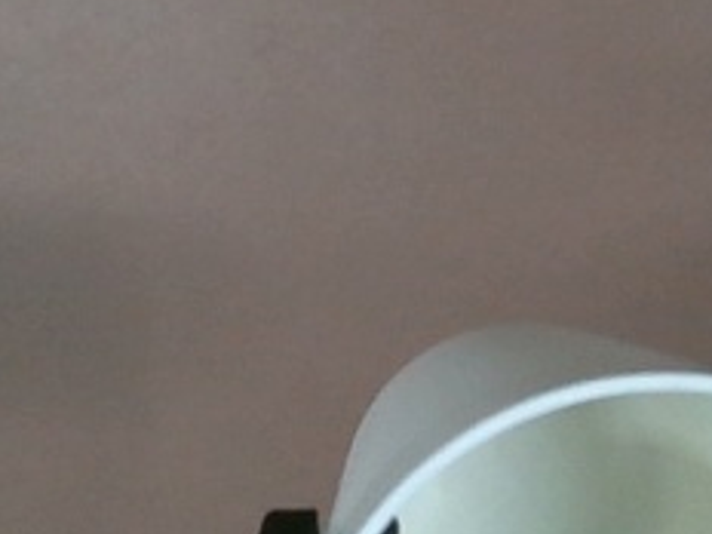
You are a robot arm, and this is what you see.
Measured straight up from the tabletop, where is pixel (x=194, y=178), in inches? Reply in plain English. Its height is 0.0in.
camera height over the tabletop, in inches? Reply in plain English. The camera is at 16.6in.
